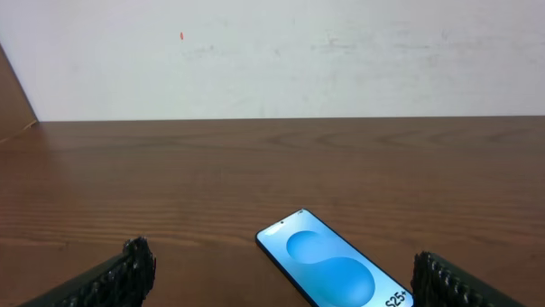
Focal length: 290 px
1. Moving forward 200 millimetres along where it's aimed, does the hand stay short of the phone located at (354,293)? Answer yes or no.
No
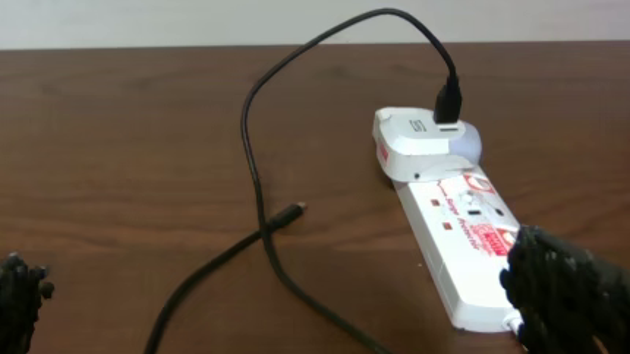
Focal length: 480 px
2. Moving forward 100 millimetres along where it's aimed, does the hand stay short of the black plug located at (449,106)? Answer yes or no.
Yes
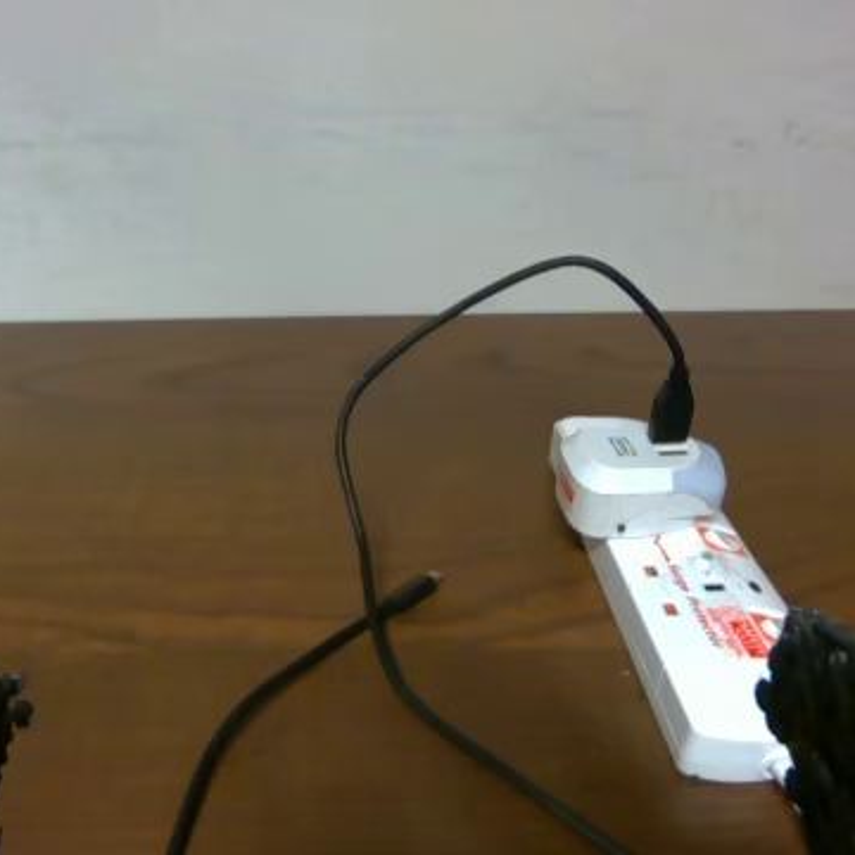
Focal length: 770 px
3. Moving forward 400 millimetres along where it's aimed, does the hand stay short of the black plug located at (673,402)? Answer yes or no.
No
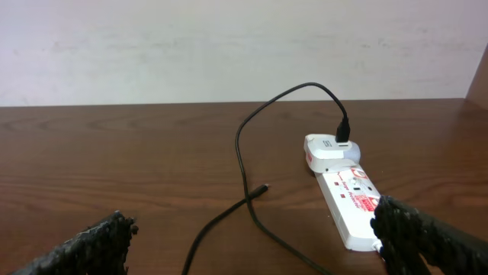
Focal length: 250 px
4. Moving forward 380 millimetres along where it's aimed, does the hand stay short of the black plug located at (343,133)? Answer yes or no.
No
